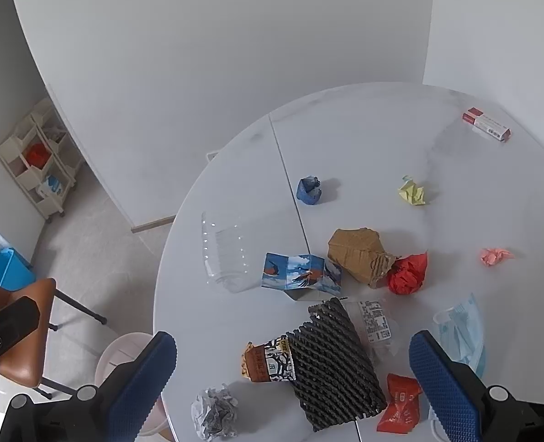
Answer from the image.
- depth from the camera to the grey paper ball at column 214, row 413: 24 centimetres
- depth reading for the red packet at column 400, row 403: 23 centimetres
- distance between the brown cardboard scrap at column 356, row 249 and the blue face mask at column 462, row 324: 17 centimetres
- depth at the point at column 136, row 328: 117 centimetres
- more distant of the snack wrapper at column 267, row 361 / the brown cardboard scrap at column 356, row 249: the brown cardboard scrap
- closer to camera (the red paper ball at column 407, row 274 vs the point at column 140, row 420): the point at column 140, row 420
